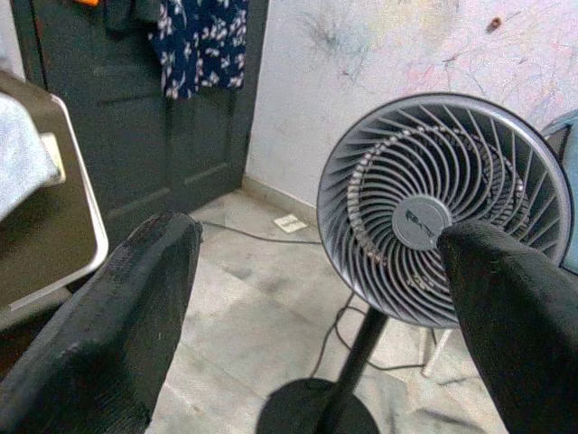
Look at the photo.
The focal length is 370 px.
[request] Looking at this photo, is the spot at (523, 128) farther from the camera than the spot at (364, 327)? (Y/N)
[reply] N
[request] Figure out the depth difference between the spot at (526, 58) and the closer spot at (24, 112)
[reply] 61.7 cm
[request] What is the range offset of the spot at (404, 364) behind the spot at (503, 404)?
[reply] 93.4 cm
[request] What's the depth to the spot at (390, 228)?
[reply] 42.8 cm
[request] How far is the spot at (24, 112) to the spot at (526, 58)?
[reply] 112.8 cm
